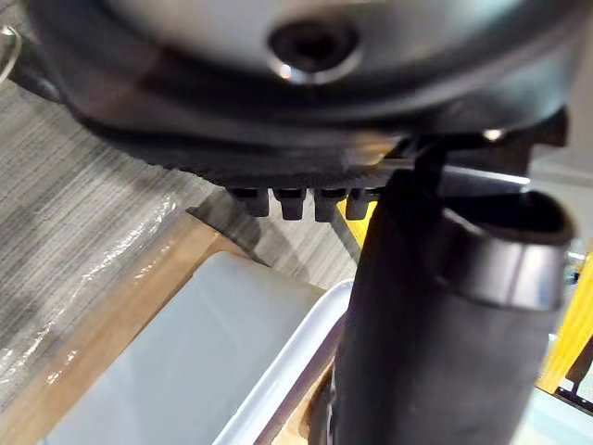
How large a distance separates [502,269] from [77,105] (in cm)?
7.8

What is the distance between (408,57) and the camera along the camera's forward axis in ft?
0.139

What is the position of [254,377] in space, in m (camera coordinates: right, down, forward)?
(-0.060, 0.152, 0.301)

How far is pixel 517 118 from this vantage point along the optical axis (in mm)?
48

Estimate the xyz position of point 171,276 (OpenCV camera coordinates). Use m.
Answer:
(-0.270, 0.075, 0.543)

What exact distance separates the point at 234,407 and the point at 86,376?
0.401 m

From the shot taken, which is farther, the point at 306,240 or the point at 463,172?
the point at 306,240

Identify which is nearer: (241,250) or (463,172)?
(463,172)

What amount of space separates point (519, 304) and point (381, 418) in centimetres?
3.8

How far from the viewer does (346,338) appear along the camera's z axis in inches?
2.88

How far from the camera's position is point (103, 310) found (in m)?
0.588

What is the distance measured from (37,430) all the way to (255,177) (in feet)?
2.480

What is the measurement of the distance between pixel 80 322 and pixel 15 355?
0.385 ft

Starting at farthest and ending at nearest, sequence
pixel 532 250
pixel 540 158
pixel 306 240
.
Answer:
1. pixel 306 240
2. pixel 540 158
3. pixel 532 250

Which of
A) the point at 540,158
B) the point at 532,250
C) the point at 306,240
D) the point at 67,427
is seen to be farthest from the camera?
the point at 306,240

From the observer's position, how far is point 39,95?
0.448 m

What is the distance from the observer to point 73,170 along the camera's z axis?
0.510 meters

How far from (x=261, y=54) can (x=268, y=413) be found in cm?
32.2

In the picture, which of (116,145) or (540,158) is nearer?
(116,145)

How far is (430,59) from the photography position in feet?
0.137

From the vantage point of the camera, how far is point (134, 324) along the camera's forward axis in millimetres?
522

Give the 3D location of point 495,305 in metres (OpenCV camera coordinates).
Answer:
(0.030, 0.011, 0.045)

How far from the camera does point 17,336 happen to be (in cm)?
52.1
